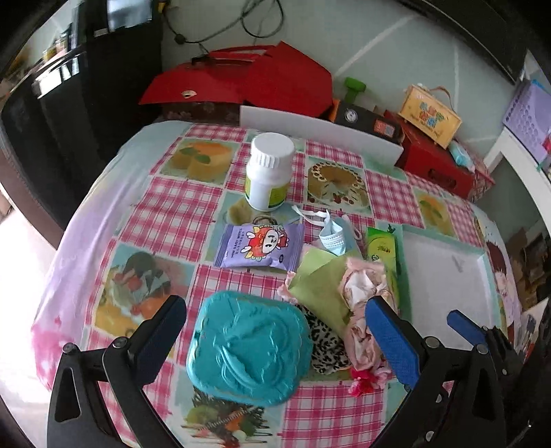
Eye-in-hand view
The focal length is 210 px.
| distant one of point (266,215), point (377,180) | point (377,180) |
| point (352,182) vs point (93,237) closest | point (93,237) |
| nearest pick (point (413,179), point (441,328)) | point (441,328) |
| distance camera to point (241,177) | 0.325 meters |
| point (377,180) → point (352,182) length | 0.066 meters |
